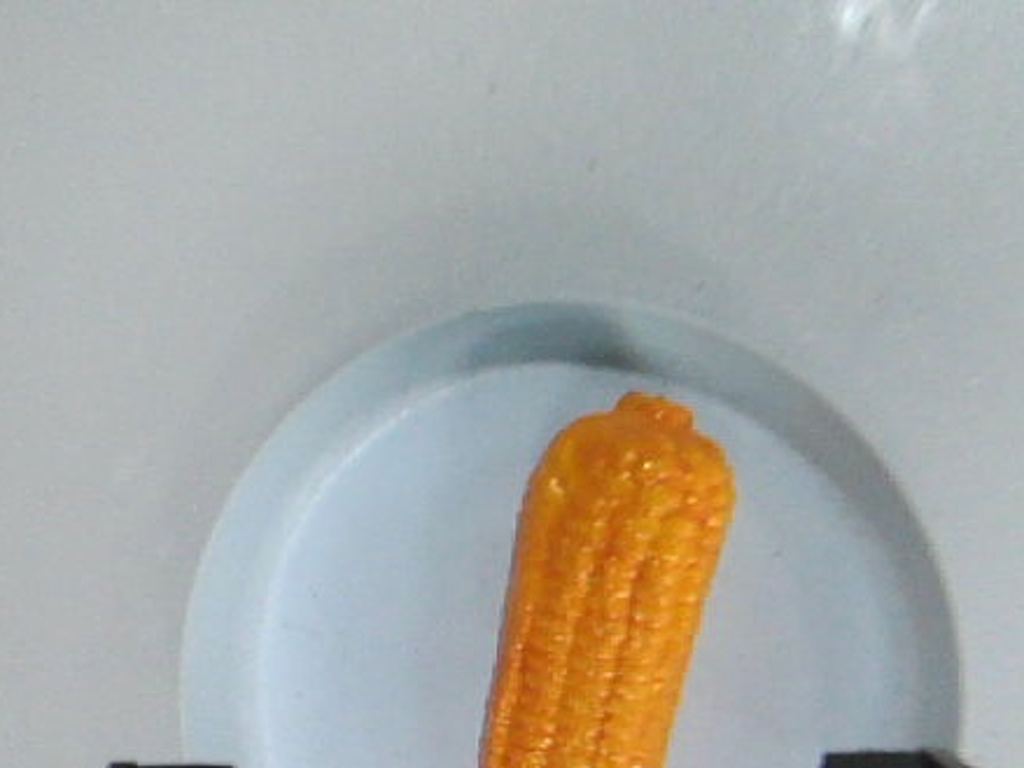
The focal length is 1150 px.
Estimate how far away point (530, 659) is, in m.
0.25
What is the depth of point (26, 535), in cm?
31.6
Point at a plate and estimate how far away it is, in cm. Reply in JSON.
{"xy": [351, 633], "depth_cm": 29.8}
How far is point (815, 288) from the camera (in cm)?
27.9
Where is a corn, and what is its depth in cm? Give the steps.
Pixel: (602, 678)
Endpoints: (494, 671), (675, 719)
Apparent size = sqrt((675 - 494)**2 + (719 - 671)**2) = 187 px
Physical size ~ 4.1 cm
Distance = focal length * physical size / apparent size = 1150 * 4.1 / 187 = 25.2 cm
